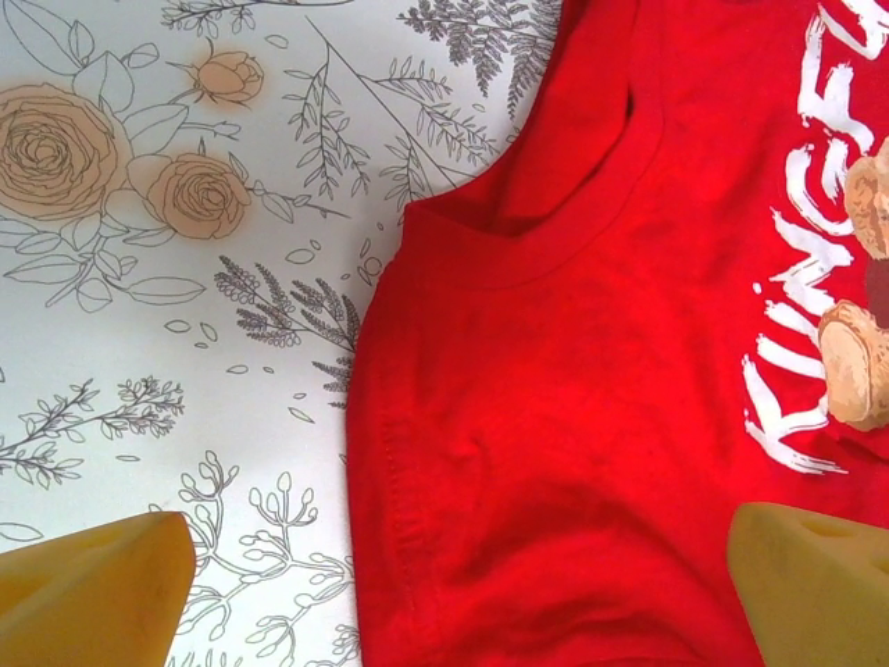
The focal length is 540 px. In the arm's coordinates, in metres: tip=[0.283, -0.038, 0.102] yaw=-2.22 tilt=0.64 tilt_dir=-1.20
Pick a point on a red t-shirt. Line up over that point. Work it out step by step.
Red t-shirt: at (588, 375)
Spot straight below the gripper: (363, 465)
Offset right in the image ≈ 0.085 m
Offset up in the image ≈ 0.027 m
Image right, in the arm's axes = (cos(yaw), sin(yaw)) = (cos(-2.22), sin(-2.22)) = (-0.605, -0.797)
Image up, in the arm's axes = (-sin(yaw), cos(yaw)) = (0.797, -0.605)
Move = offset right × image right + offset up × image up = 0.085 × (-0.605, -0.797) + 0.027 × (0.797, -0.605) = (-0.030, -0.084) m
Goal = tip + move = (0.283, -0.038) + (-0.030, -0.084) = (0.253, -0.122) m
Length of the move = √((-0.030)² + (-0.084)²) = 0.089 m
Lined up before the move (within 0.02 m)? 0.089 ≥ 0.02, so no
